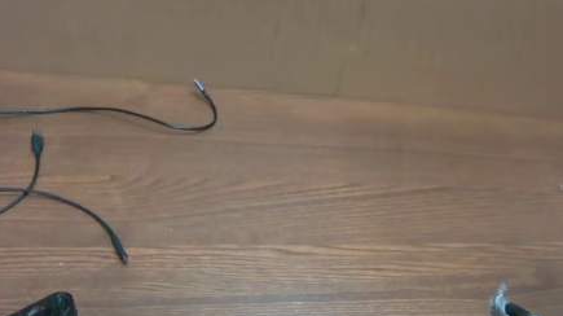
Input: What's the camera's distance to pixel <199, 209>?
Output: Approximately 22.4 inches.
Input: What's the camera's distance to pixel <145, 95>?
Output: Approximately 29.3 inches.
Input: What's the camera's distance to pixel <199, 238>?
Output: Approximately 20.9 inches.
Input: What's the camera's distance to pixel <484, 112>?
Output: Approximately 37.2 inches.
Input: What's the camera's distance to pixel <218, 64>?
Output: Approximately 30.8 inches.
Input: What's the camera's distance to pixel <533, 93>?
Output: Approximately 37.1 inches.
